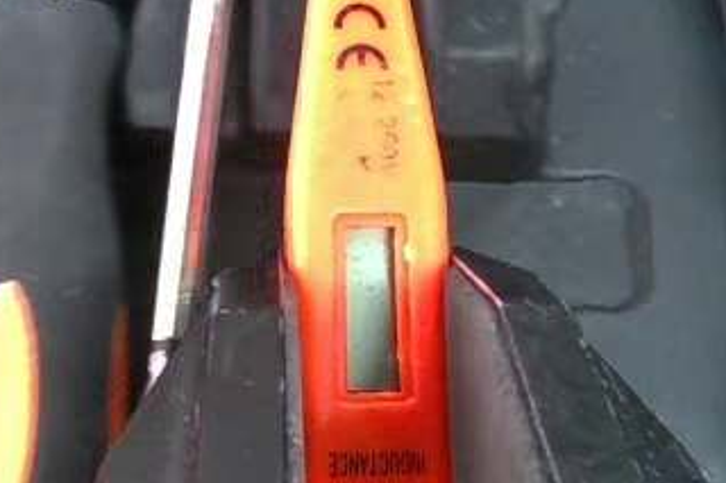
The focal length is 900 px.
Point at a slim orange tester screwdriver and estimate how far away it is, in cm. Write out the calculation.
Pixel: (366, 241)
Endpoints: (288, 223), (446, 218)
Apparent span = √((446 - 288)² + (223 - 218)²) = 158 px
Actual span ≈ 1.6 cm
Distance = focal length · actual span / apparent span = 900 · 1.6 / 158 = 9.1 cm
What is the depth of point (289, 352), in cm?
7.5
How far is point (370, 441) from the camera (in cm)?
8.6
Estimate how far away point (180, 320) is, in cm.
10.2
